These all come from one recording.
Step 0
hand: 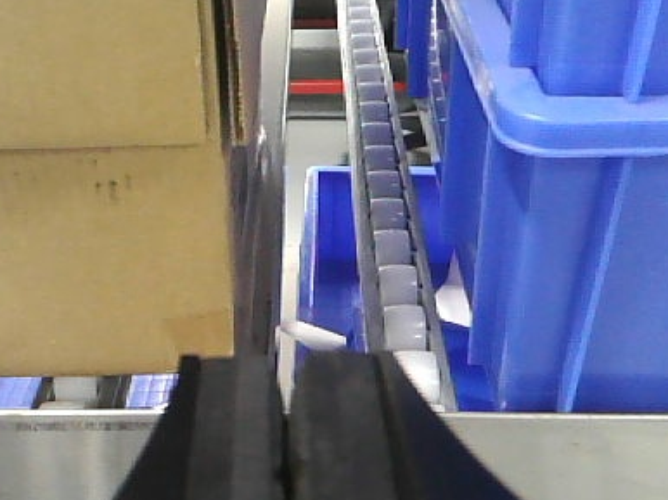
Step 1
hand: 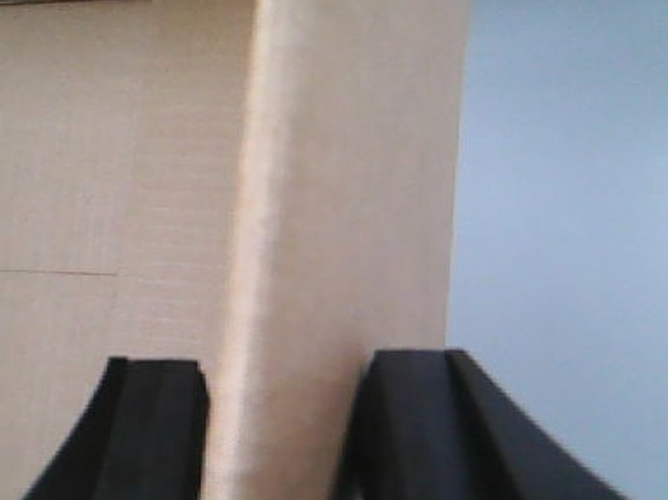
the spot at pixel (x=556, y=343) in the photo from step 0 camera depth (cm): 37.1
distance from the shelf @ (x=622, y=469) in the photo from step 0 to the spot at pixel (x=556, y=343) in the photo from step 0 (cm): 7.6
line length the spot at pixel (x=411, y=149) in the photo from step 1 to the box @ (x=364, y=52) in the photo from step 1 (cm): 4.0
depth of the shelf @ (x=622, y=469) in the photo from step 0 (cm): 40.5
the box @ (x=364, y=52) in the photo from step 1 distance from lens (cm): 12.3
